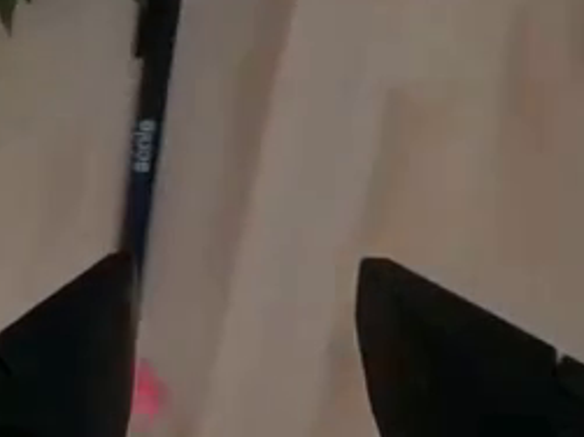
distance the spot at <375, 303> to the black pen located at <147, 105> (centimetres): 18
the spot at <229, 54> → the spot at <566, 389> length (centimetres): 22
measured depth of the black pen located at <147, 105> (centimetres): 26
camera distance the spot at <547, 303> minus the spot at <287, 263> (centimetres): 4
depth to the spot at <240, 152> (centimetres): 28
range the spot at <240, 152> to the spot at <350, 184> (centimetres): 5
the spot at <350, 184> depth (from camera) (centimetres): 30
distant one of the spot at <566, 389>, the spot at <375, 303>: spot at <375, 303>
